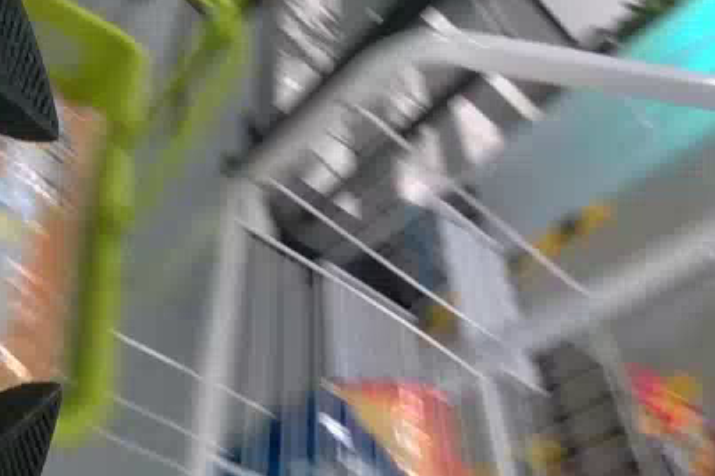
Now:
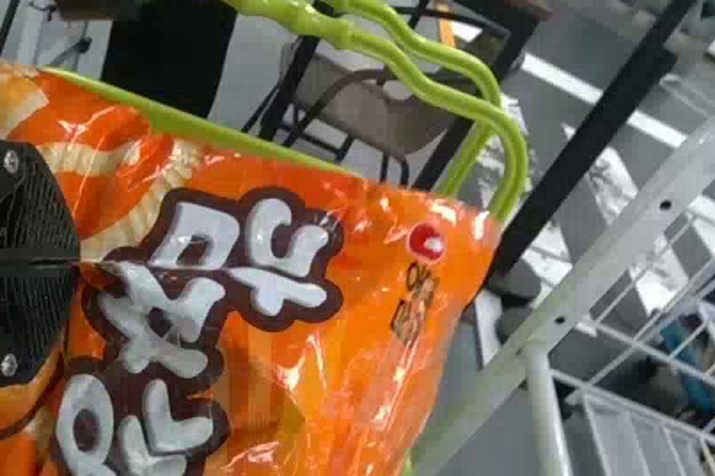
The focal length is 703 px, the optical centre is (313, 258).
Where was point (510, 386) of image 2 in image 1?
[216, 228]
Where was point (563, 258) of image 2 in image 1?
[342, 140]
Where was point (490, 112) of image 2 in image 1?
out of view
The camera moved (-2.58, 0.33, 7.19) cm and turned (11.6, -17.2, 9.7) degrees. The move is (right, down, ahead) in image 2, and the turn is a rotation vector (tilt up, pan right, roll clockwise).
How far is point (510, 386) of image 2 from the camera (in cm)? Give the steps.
Match in image 1: (216, 228)
Lens distortion: small
Without the rotation = (216, 228) rotated by (-11.6, 17.2, -9.7) degrees = (437, 371)
Parallax in x = 437 - 510 = -73 px
Pixels from centre = 437 - 313 = 124 px
Depth = (focal length · move right - pixels from centre · move ahead) / parallax = (703 · (-2.58) - 124 · 7.19) / (-73) = (-1813.74 - 891.56) / (-73) = -2705.3 / (-73) = 37.1 cm
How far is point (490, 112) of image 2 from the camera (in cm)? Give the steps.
Match in image 1: out of view, so can't triangulate
Depth by eye ≈ 27.5 cm
